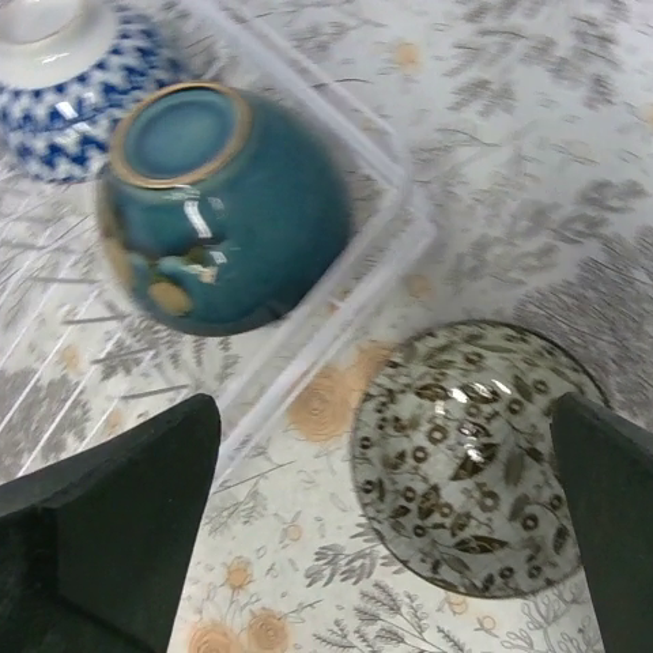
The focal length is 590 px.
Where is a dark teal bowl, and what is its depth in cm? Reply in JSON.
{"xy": [214, 204], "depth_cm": 23.3}
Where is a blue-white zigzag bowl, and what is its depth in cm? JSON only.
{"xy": [64, 82], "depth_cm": 28.0}
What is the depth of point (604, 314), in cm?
28.7
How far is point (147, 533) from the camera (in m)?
0.10
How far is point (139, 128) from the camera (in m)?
0.25
